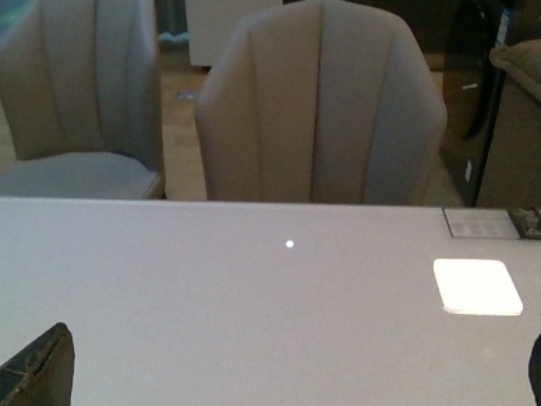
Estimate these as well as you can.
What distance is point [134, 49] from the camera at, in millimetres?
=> 1244 mm
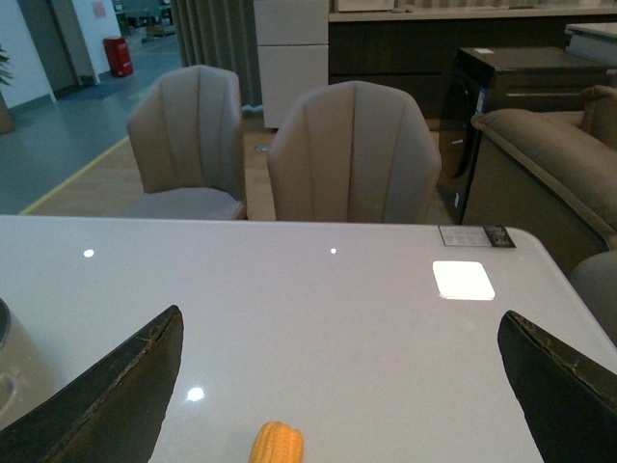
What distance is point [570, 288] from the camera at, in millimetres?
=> 649 mm
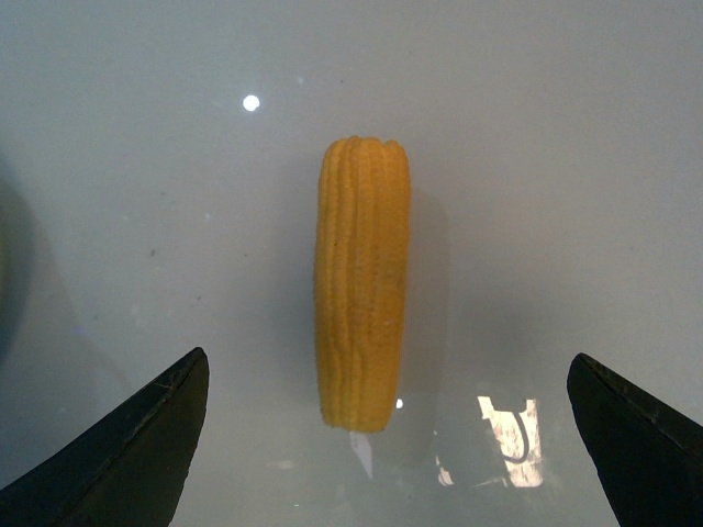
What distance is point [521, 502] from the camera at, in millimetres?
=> 237 mm
